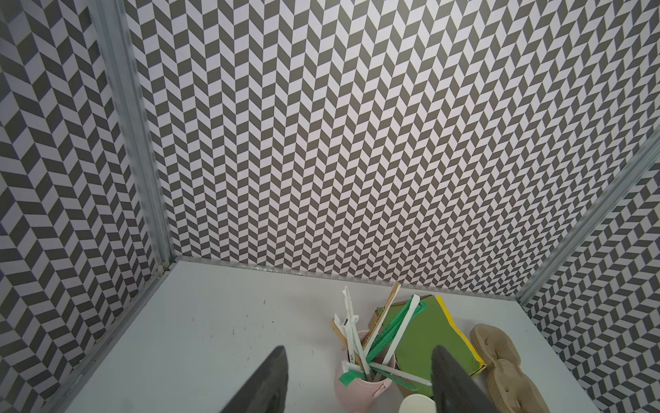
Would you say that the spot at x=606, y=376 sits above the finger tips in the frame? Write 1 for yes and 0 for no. 0.
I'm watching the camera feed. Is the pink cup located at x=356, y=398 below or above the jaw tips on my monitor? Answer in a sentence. In the image, the pink cup located at x=356, y=398 is below the jaw tips.
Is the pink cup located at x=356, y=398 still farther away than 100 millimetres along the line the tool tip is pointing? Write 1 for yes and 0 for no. 1
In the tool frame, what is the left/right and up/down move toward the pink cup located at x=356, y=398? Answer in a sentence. In the gripper's own frame, pointing the fingers straight at the pink cup located at x=356, y=398 calls for a shift of 10 millimetres to the right and 364 millimetres down.
